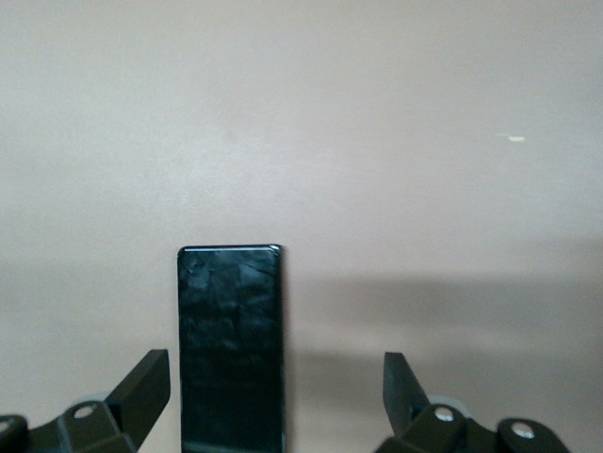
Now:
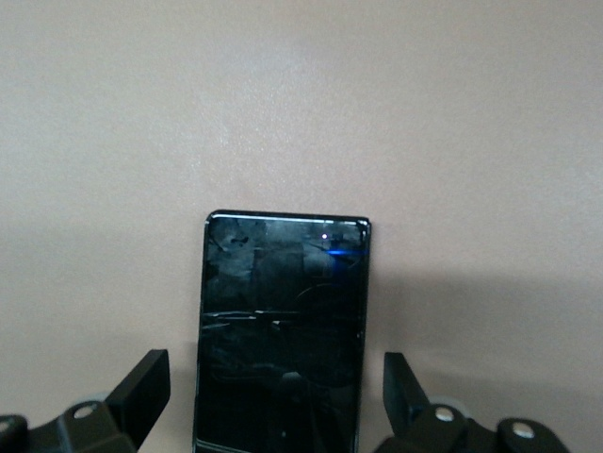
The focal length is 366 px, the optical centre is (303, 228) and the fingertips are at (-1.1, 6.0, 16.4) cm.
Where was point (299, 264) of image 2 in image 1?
[237, 277]
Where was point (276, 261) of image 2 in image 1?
[223, 277]
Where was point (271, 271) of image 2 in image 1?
[221, 283]
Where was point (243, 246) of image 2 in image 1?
[202, 269]
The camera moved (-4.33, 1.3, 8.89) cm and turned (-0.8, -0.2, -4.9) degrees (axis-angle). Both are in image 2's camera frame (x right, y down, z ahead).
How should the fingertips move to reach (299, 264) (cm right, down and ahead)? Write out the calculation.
Match in image 1: (237, 277)
Lens distortion: small
With the camera's turn undone = (237, 277) rotated by (0.8, 0.2, 4.9) degrees = (235, 266)
Disparity in x = 235 - 299 = -64 px
Pixels from centre = 235 - 303 = -68 px
Depth = (focal length * move right - pixels from centre * move ahead) / disparity = (366 * (-4.33) - (-68) * 8.89) / (-64) = (-1584.78 - (-604.52)) / (-64) = -980.26 / (-64) = 15.3 cm
Right of the camera = (x - centre x) * depth / focal length = (299 - 303) * 15.3 / 366 = -0.2 cm
Down from the camera = (y - centre y) * depth / focal length = (264 - 228) * 15.3 / 366 = 1.5 cm
Offset = (right, down, depth) - fingertips = (-0.2, 1.5, 15.3) - (-1.1, 6.0, 16.4) = (0.9, -4.5, -1.1) cm
If I closed now, would that point be between the fingertips? no
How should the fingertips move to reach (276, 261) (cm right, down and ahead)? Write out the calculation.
Match in image 1: (223, 277)
Lens distortion: small
With the camera's turn undone = (223, 277) rotated by (0.8, 0.2, 4.9) degrees = (221, 265)
Disparity in x = 221 - 276 = -55 px
Pixels from centre = 221 - 303 = -82 px
Depth = (focal length * move right - pixels from centre * move ahead) / disparity = (366 * (-4.33) - (-82) * 8.89) / (-55) = (-1584.78 - (-728.98)) / (-55) = -855.8 / (-55) = 15.6 cm
Right of the camera = (x - centre x) * depth / focal length = (276 - 303) * 15.6 / 366 = -1.2 cm
Down from the camera = (y - centre y) * depth / focal length = (261 - 228) * 15.6 / 366 = 1.4 cm
Offset = (right, down, depth) - fingertips = (-1.2, 1.4, 15.6) - (-1.1, 6.0, 16.4) = (-0.1, -4.6, -0.8) cm
If I closed now, would that point be between the fingertips? no
